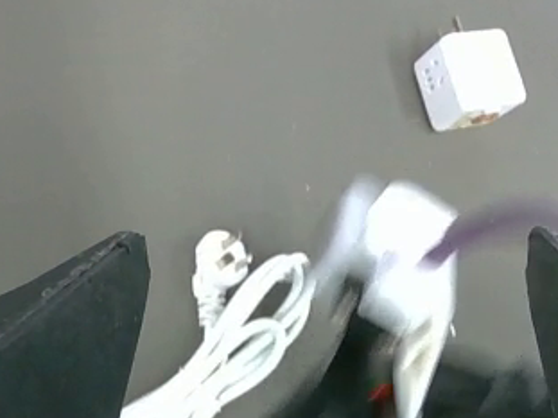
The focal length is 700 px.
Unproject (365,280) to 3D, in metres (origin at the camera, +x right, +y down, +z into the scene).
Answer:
(0.029, 0.024, 0.234)

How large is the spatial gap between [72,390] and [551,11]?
588 mm

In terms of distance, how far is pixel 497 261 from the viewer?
520mm

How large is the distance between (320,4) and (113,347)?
1.445 feet

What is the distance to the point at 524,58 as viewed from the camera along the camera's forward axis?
22.48 inches

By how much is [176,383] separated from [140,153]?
0.481 feet

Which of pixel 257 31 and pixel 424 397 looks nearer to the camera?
pixel 424 397

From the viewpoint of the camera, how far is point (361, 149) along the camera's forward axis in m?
0.508

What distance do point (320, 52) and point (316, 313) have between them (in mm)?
191

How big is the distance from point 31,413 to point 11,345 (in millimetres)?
12

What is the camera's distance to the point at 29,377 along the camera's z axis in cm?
9.7

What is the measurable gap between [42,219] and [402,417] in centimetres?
27.0

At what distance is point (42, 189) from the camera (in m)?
0.441

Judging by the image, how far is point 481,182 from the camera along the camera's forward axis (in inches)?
20.92

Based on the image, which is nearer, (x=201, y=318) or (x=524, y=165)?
(x=201, y=318)

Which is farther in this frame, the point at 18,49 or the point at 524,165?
the point at 524,165

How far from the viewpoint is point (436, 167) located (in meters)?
0.523

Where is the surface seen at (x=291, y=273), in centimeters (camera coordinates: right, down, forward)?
(0.9, 4.1, 45.9)

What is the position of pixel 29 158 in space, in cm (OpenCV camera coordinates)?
(-15.3, -3.2, 44.3)

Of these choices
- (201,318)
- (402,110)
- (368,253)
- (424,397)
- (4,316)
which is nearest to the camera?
(4,316)

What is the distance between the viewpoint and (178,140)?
0.472m

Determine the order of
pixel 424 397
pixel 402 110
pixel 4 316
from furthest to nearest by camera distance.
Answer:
pixel 402 110
pixel 424 397
pixel 4 316

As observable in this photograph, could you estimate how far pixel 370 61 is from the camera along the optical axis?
52.8 cm
